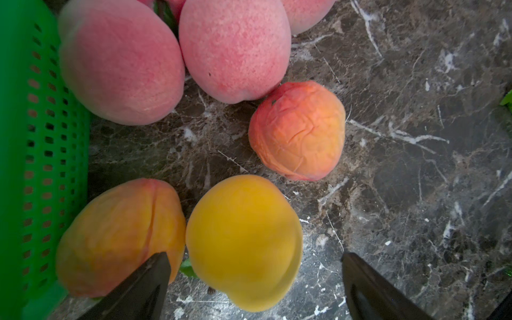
[request] Reading the objects left to right like words in a sentence, does the yellow peach at (244, 221) come before or after the orange peach at (119, 235)?
[reply] after
[request] Which of the gripper's sides, right or left, faces the orange peach at (119, 235) from the wrist camera's view?
[reply] left
